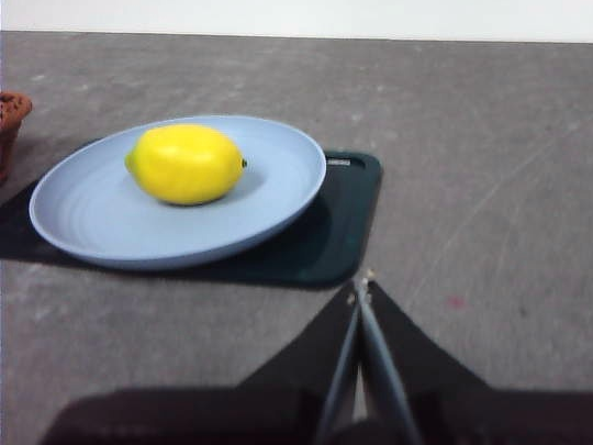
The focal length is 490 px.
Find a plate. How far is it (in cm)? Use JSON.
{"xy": [77, 221], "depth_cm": 33.9}
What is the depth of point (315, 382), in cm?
8.1
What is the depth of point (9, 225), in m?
0.351
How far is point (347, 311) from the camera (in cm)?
10.8
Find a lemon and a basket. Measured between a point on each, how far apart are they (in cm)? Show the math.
Lemon: pixel (185, 163), depth ≈ 33.1 cm
Basket: pixel (12, 112), depth ≈ 37.9 cm
Difference across the image ≈ 15.4 cm
Depth difference = 37.9 − 33.1 = 4.8 cm
Distance = √(difference across the image² + depth difference²) = √(15.4² + 4.8²) = 16.1 cm
